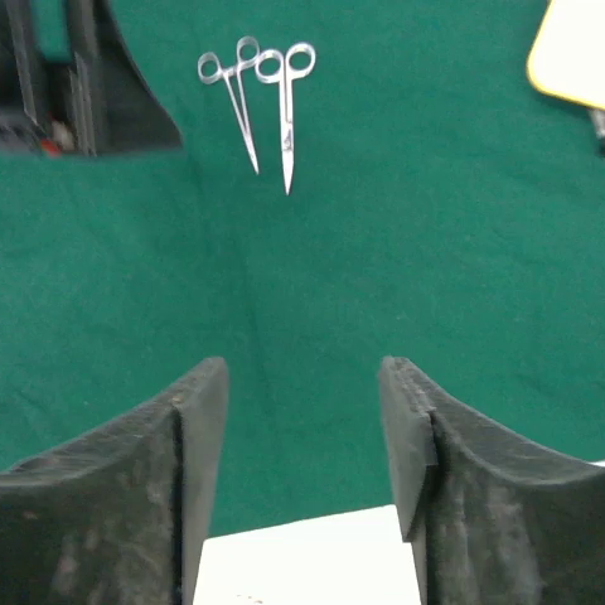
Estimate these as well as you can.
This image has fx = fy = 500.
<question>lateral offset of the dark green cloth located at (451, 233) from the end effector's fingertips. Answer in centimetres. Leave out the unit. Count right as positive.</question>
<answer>+10.6</answer>
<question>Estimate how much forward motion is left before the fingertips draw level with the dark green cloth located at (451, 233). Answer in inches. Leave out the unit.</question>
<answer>7.9</answer>
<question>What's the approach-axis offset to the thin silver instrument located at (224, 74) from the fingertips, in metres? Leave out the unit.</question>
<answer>0.365</answer>
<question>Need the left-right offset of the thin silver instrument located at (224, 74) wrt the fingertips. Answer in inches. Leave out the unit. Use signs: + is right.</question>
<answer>-3.1</answer>
